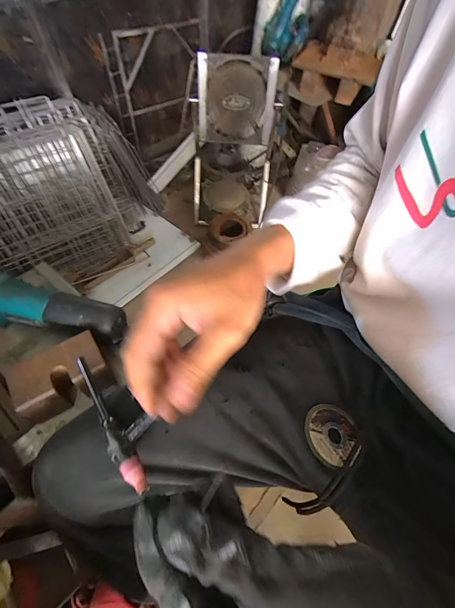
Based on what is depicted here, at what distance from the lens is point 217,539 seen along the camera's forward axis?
0.137 m

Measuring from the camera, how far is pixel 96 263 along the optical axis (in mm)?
1226

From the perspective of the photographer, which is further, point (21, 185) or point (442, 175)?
point (21, 185)

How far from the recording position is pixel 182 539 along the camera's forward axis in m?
0.139

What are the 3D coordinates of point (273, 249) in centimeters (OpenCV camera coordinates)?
(3.7, -4.4, 24.0)

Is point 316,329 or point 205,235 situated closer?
point 316,329

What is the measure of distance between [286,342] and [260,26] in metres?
1.694

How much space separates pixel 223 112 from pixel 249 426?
123.5 cm

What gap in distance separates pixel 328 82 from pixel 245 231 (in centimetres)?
67.8

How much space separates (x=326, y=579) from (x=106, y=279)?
1.217 meters

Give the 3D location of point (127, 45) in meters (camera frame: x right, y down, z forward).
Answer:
(-0.415, -1.066, 1.207)

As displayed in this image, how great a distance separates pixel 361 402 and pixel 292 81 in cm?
136.9

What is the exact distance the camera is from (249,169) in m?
1.719

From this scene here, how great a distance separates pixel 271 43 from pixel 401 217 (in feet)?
4.849

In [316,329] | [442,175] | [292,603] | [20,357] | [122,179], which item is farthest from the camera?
[122,179]

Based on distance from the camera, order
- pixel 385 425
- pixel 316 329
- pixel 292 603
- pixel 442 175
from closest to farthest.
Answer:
pixel 292 603 < pixel 442 175 < pixel 385 425 < pixel 316 329

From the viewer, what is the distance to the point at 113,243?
4.170 feet

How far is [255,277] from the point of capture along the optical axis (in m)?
0.222

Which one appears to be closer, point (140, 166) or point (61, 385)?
point (61, 385)

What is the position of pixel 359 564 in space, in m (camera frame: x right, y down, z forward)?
(0.059, 0.116, 0.130)

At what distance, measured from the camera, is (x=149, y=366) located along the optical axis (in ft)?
0.643

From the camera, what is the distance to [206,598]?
131mm

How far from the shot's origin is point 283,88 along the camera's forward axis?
1.198 m
